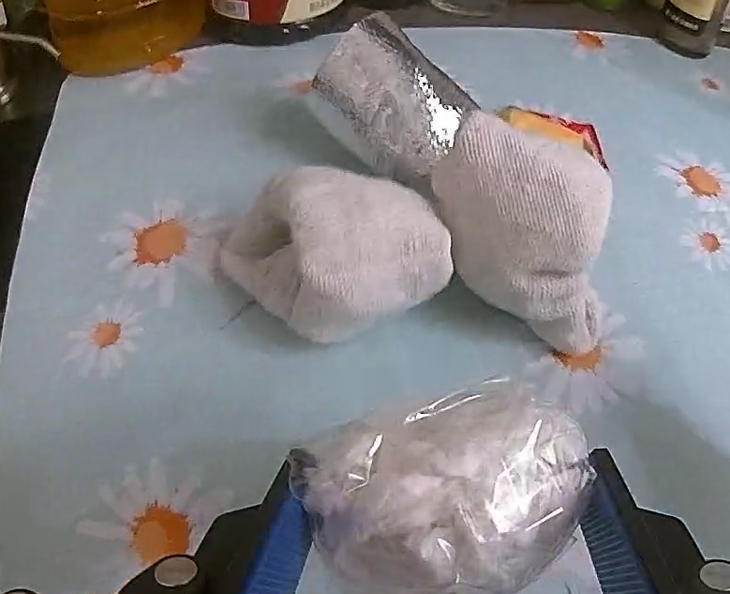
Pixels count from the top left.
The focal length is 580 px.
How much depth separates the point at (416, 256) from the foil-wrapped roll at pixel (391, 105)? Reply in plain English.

My estimate is 59 millimetres.

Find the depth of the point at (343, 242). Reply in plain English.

Close to 184 millimetres.

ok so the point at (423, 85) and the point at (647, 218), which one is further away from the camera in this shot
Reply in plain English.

The point at (647, 218) is more distant.

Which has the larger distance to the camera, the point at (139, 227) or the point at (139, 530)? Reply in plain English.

The more distant is the point at (139, 227).

